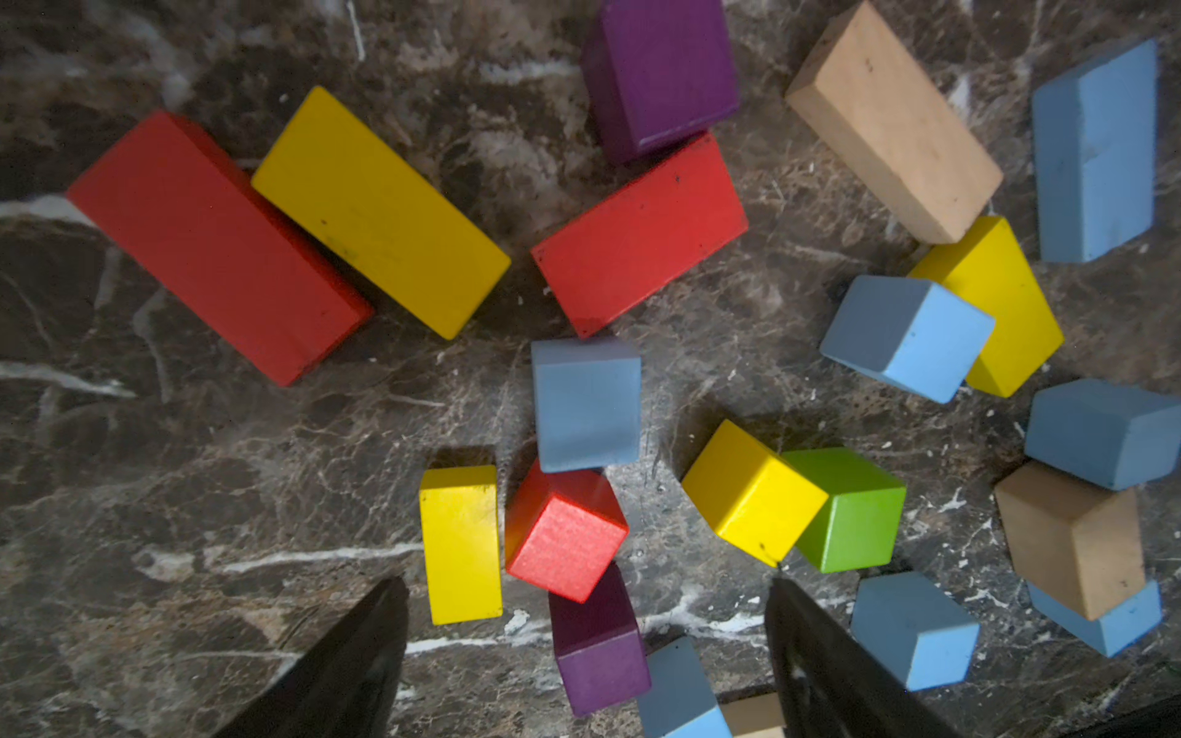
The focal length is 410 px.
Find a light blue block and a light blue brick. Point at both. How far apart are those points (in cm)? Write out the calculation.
Light blue block: at (908, 334), depth ≈ 12.6 cm
Light blue brick: at (584, 372), depth ≈ 11.3 cm
Gap across the image ≈ 10.0 cm
Depth gap = 12.6 - 11.3 = 1.3 cm
Straight-line distance = sqrt(gap across the image^2 + depth gap^2) = sqrt(10.0^2 + 1.3^2) = 10.1 cm
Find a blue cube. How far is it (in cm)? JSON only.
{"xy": [916, 631], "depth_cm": 16.6}
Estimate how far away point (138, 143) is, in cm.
9.4
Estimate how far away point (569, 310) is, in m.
0.122
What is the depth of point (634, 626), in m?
0.140
